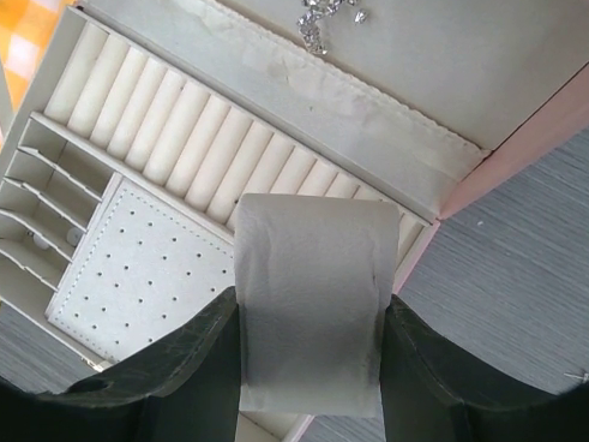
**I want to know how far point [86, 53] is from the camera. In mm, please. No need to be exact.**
268 millimetres

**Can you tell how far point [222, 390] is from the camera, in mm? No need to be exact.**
107 millimetres

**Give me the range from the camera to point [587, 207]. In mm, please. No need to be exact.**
279 millimetres

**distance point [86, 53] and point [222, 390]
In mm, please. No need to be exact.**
230 millimetres

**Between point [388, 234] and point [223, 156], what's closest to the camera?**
Point [388, 234]

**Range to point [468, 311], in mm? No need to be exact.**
297 millimetres

